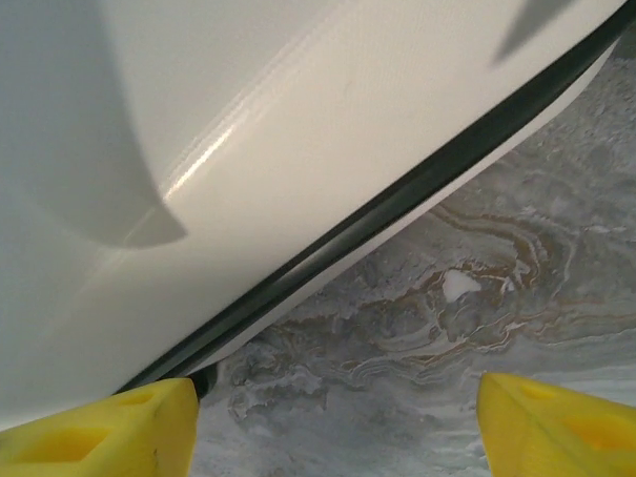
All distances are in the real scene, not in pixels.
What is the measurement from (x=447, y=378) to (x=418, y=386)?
0.020 m

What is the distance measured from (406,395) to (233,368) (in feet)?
0.499

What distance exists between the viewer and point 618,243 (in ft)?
0.644

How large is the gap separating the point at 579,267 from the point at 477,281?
5.2 cm

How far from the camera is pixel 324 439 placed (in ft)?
0.973

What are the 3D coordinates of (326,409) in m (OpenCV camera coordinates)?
(0.006, 0.123, 0.295)

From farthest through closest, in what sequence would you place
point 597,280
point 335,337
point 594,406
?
1. point 335,337
2. point 597,280
3. point 594,406

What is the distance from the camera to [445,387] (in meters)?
0.247

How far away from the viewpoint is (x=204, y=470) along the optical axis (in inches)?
14.59

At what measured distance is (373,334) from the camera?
0.272 metres

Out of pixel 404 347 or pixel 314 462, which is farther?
pixel 314 462

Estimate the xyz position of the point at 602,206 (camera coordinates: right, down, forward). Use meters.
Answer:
(0.141, -0.016, 0.199)

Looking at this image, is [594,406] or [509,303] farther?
[509,303]

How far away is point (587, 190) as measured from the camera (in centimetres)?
20.3

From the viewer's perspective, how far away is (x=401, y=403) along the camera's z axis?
263 mm

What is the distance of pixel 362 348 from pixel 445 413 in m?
0.065

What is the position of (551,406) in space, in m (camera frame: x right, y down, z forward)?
(0.041, 0.030, 0.071)

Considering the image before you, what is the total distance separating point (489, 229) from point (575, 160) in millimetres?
55

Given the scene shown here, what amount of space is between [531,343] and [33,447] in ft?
0.736

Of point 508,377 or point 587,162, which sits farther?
point 587,162

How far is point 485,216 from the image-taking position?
0.231m

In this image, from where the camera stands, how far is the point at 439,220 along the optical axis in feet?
0.804

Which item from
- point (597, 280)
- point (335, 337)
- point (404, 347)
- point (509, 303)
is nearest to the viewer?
point (597, 280)
